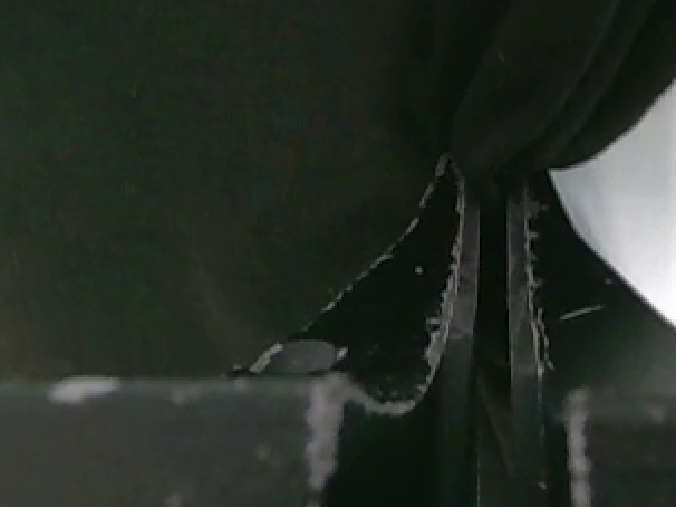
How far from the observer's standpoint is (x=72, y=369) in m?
0.194

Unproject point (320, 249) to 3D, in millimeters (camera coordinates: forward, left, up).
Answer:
(166, 3, 2)

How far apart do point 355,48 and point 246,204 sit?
3.7 centimetres

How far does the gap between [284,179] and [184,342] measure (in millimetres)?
40

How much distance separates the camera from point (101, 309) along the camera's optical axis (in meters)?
0.186

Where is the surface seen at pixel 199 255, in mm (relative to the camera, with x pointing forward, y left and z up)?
(175, 26, 0)

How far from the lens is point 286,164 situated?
0.548ft

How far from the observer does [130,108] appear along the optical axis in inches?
7.06

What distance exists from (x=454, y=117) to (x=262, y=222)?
0.143ft

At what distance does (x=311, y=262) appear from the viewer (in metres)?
0.167

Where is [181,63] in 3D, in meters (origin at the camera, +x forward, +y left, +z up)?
(0.175, 0.030, 0.038)

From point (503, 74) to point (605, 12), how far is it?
0.020 m

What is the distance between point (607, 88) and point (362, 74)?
0.045 meters

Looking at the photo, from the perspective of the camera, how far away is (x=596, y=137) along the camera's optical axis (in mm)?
150

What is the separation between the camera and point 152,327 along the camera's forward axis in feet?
0.603

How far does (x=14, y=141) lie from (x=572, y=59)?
11.2 centimetres

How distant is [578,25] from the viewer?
13.9 cm

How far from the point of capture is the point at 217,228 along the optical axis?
0.173 m
